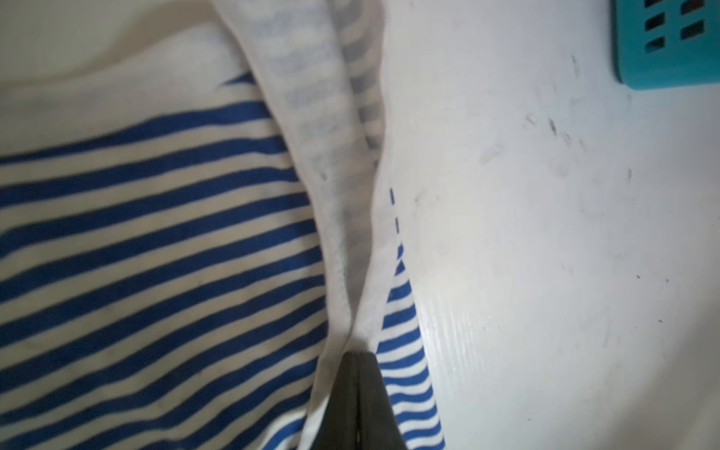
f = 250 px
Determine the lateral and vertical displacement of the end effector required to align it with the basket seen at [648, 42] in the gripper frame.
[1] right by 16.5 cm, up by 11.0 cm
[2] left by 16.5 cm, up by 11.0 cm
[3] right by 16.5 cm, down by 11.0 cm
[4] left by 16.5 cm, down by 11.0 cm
1
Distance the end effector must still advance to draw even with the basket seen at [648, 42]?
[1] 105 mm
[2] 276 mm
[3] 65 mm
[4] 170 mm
1
